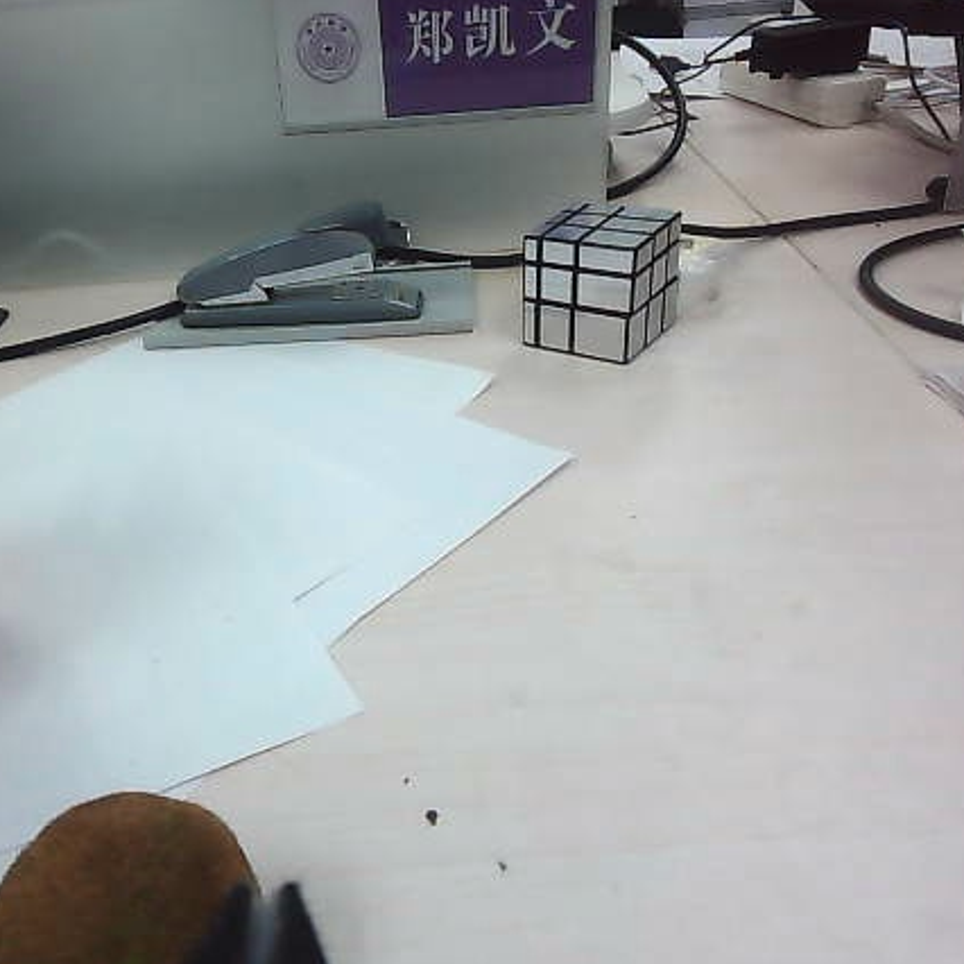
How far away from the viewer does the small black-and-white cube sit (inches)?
19.0 inches
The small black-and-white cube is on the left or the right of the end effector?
right
